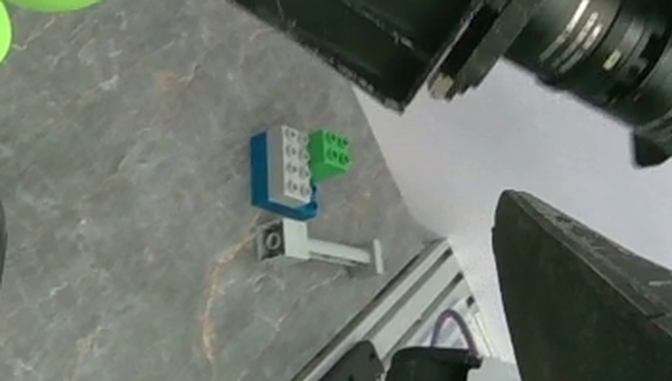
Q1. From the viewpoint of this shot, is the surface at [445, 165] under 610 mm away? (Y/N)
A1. N

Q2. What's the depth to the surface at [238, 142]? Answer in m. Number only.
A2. 0.715

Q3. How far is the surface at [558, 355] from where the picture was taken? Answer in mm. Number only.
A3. 122

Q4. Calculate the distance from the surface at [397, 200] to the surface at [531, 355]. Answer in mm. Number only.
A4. 764

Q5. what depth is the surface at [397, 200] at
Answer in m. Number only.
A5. 0.896

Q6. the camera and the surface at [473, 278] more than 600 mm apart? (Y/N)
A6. Y

